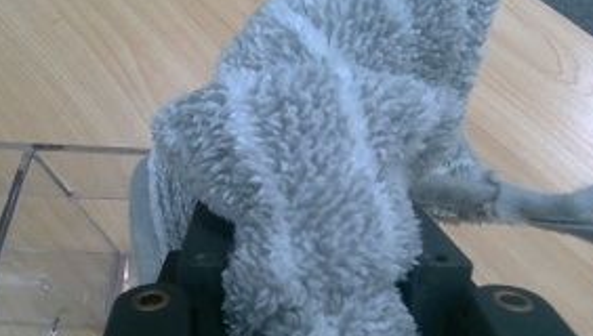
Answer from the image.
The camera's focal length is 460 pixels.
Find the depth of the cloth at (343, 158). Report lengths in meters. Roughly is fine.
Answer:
About 0.08 m.
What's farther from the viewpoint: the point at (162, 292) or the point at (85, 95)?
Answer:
The point at (85, 95).
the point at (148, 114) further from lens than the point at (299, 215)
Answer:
Yep.
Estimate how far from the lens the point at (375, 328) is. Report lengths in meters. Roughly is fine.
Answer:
About 0.07 m.
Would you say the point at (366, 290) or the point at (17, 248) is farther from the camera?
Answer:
The point at (17, 248).
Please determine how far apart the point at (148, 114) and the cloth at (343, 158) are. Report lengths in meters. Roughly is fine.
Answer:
About 0.24 m.
